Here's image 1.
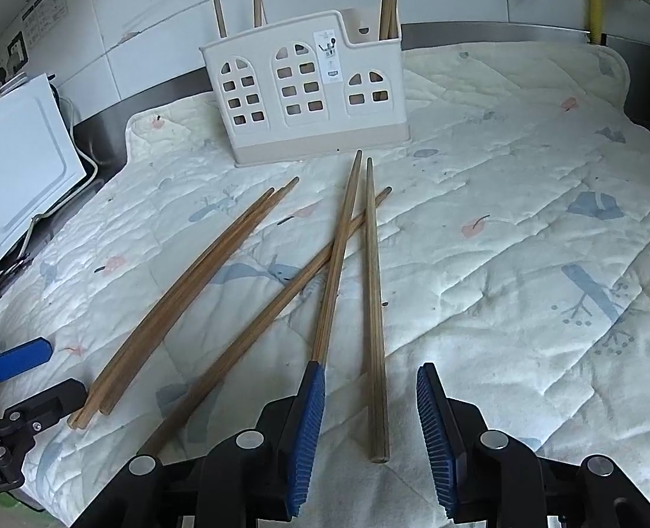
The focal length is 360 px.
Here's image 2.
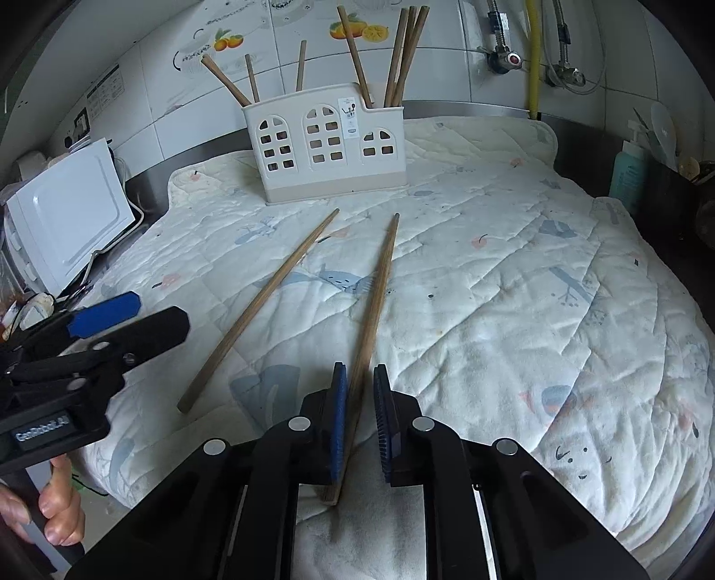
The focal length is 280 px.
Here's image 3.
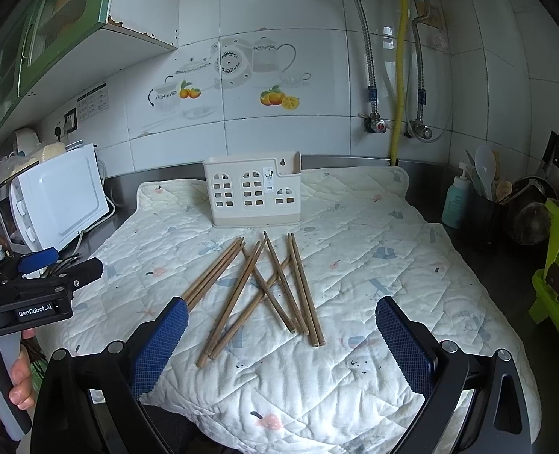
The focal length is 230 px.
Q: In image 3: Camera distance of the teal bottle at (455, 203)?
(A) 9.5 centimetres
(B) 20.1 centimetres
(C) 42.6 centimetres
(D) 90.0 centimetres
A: (C)
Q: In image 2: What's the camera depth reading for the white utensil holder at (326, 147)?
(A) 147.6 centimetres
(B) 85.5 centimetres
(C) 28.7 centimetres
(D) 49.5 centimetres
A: (C)
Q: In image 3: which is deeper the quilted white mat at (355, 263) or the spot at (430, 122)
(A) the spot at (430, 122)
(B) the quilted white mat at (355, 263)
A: (A)
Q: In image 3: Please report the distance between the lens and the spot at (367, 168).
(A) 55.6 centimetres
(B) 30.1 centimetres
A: (A)
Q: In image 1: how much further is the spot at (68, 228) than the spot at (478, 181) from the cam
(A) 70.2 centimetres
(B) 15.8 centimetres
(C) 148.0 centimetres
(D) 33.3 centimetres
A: (B)
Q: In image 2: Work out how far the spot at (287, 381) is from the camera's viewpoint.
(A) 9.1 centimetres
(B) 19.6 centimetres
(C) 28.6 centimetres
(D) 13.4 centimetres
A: (D)
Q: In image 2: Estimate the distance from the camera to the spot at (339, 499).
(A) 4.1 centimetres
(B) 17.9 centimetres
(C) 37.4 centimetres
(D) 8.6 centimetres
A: (D)
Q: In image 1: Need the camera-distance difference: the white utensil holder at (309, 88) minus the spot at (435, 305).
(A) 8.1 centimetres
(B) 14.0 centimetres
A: (B)
